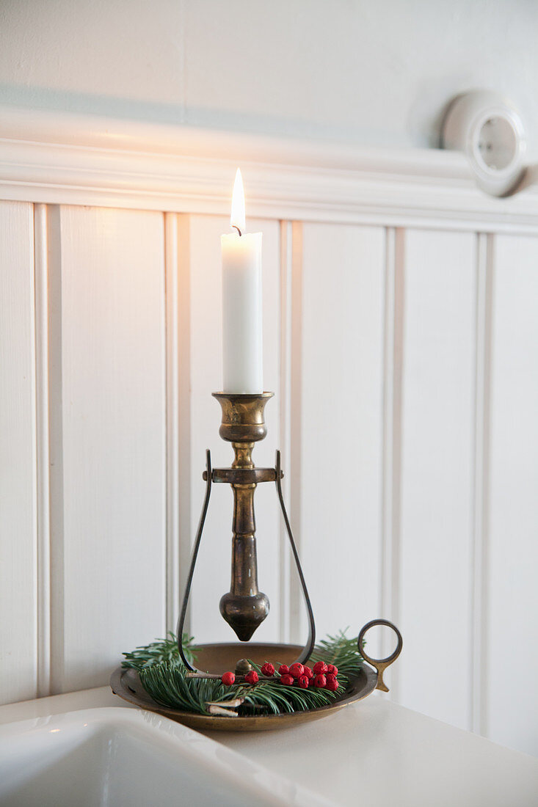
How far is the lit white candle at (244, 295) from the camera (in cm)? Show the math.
Opposite edges: (238, 168), (241, 394)
Real size ≈ 13.2 cm
Apparent size = √((241 − 238)² + (394 − 168)²) = 226 px
Focal length ≈ 1810 px
Distance from the camera = focal length × real size ÷ apparent size = 1810 × 13.2 ÷ 226 = 105.7 cm
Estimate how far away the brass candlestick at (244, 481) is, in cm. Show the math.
Opposite edges: (235, 393), (247, 642)
Real size ≈ 14.8 cm
Apparent size = √((247 − 235)² + (642 − 393)²) = 249 px
Distance from the camera = focal length × real size ÷ apparent size = 1810 × 14.8 ÷ 249 = 107.6 cm
